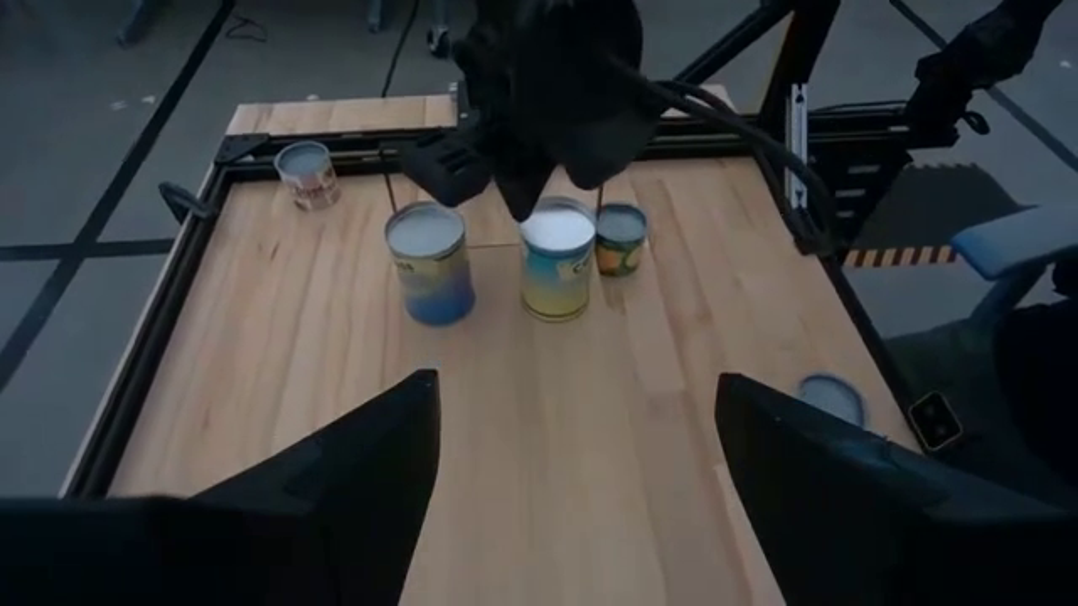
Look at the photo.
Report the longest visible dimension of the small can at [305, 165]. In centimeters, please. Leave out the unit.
8.6
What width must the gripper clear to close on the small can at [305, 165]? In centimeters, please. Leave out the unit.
5.6
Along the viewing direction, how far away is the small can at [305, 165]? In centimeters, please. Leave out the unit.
66.6
